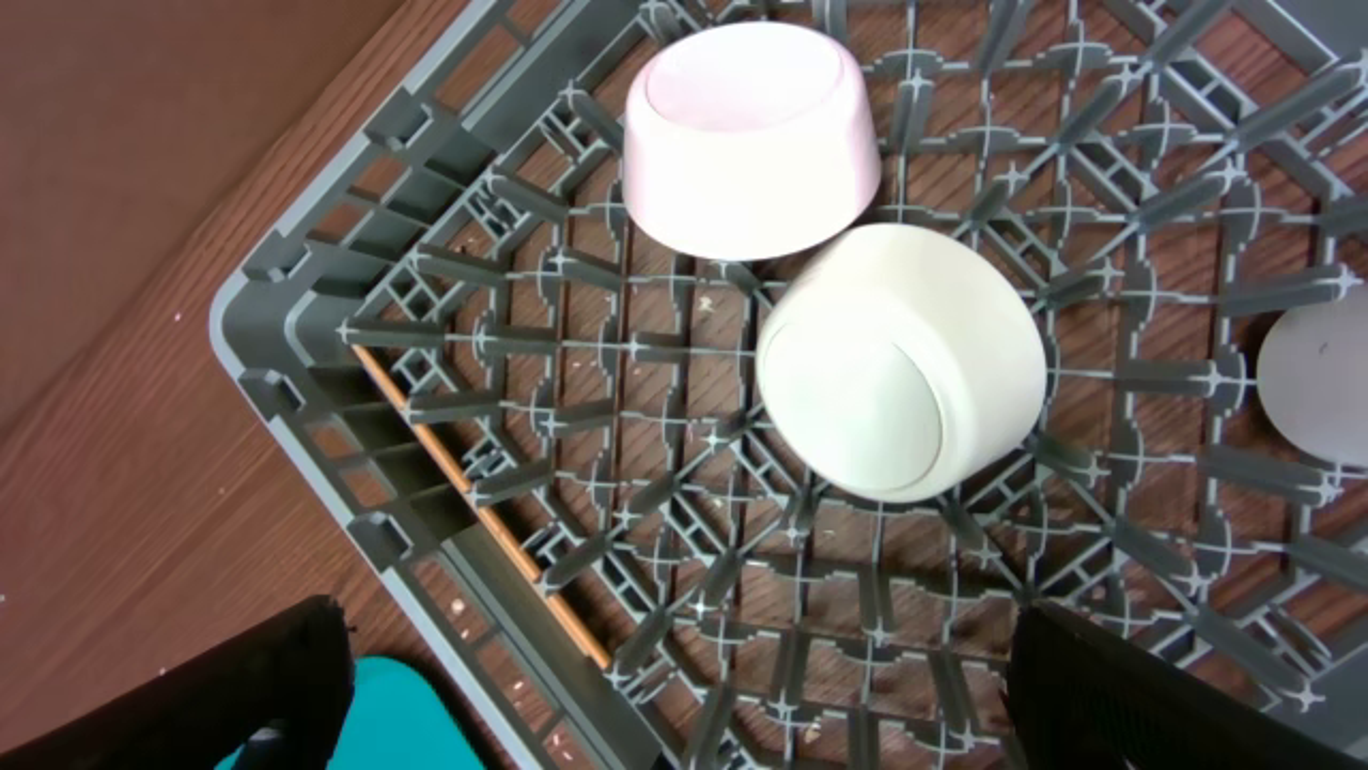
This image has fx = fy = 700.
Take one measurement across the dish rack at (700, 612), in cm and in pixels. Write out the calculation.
Actual span ≈ 47.6 cm
Edge pixels: (238, 383), (1251, 383)
Span in pixels = 1251 - 238 = 1013 px
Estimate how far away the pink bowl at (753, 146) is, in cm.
28.5
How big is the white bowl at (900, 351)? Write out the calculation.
Actual span ≈ 10.6 cm
Edge pixels: (805, 461), (994, 272)
Span in pixels = sqrt((994 - 805)^2 + (461 - 272)^2) = 267 px
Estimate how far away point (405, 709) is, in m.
0.442
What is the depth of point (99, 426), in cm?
50.2
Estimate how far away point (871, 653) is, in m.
0.367
